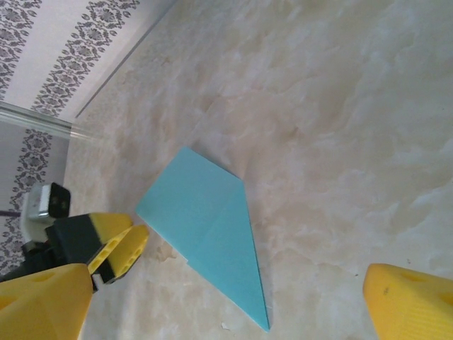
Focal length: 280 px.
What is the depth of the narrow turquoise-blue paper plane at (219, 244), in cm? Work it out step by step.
Physical size ≈ 7.7 cm
Endpoints: (196, 271), (248, 212)
Apparent size = √((248 − 196)² + (271 − 212)²) = 79 px
Distance from the camera = focal length × physical size ÷ apparent size = 280 × 7.7 ÷ 79 = 27.3 cm
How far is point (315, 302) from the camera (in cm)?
20.8
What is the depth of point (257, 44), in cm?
31.5
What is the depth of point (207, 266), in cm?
26.8
